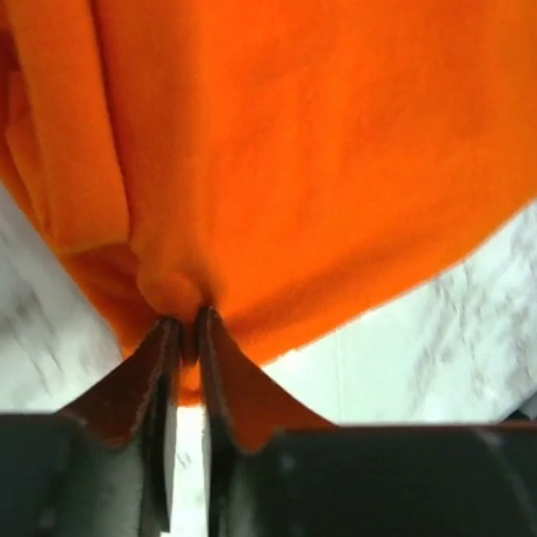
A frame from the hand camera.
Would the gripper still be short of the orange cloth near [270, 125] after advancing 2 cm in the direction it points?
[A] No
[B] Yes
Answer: [B]
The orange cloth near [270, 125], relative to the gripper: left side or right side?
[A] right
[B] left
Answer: [A]
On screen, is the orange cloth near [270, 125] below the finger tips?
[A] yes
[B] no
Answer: [B]
